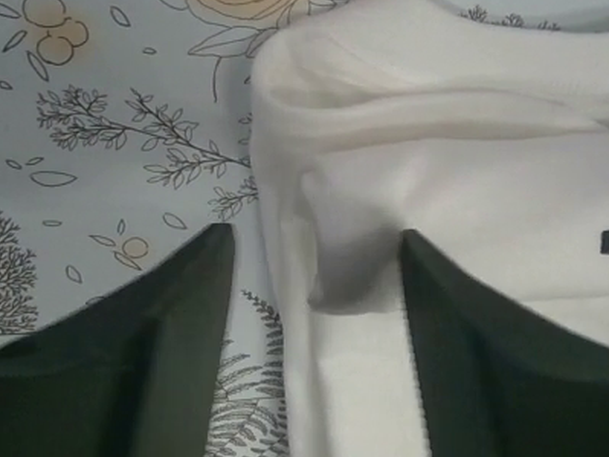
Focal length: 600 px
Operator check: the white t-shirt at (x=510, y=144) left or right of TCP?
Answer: right
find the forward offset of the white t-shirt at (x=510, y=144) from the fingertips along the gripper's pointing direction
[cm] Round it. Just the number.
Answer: 3
